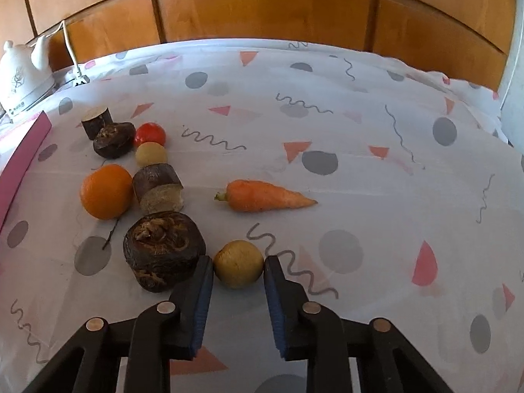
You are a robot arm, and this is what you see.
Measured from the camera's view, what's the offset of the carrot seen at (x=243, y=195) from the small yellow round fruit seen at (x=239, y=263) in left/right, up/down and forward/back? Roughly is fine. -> right by 0 cm, up by 3 cm, forward by 3 cm
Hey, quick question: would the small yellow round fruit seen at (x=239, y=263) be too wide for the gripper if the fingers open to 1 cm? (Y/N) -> Y
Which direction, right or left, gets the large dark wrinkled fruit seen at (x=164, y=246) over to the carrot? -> right
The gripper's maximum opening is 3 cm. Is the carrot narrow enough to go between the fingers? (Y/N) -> Y
